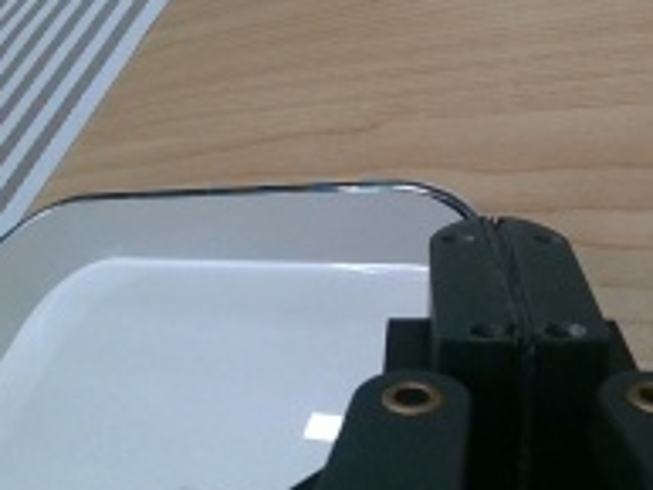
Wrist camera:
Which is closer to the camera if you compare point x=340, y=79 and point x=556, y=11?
Point x=556, y=11.

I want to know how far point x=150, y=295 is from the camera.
0.201 m.

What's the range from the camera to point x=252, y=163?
0.225 m.

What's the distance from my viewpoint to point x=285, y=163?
0.217 m.

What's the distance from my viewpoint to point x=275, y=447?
0.150 m.

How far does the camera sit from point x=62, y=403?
0.193 m.

